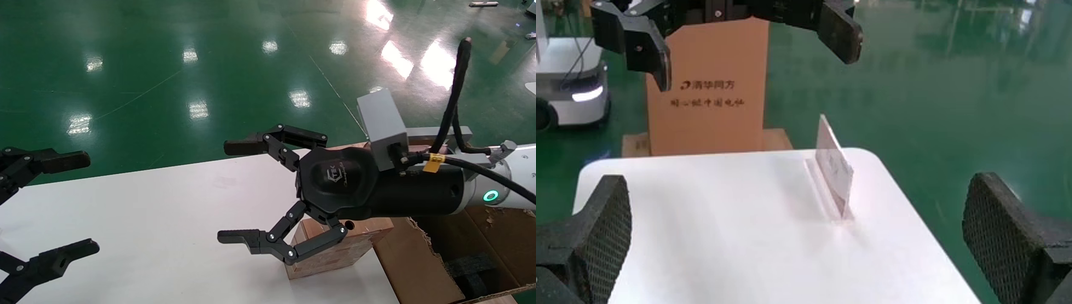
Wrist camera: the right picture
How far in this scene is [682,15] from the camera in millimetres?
311

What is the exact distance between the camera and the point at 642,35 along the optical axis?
10.05 inches

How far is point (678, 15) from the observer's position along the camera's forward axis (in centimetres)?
30.6

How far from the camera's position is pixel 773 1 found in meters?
0.32
